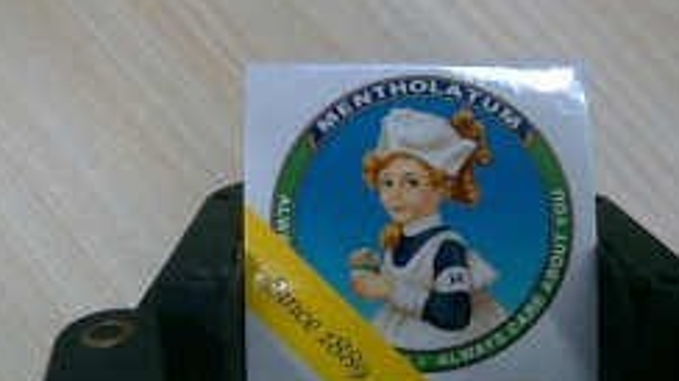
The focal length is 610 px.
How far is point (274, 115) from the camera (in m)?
0.084
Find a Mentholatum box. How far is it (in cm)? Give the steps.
Location: (421, 209)
Endpoints: (245, 237), (593, 234)
Span in the image = sqrt((593 - 245)**2 + (237 - 234)**2) = 348 px
Physical span ~ 4.7 cm
Distance from the camera = focal length * physical span / span in the image = 610 * 4.7 / 348 = 8.2 cm
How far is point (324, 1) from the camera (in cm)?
20.2
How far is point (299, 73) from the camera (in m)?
0.085
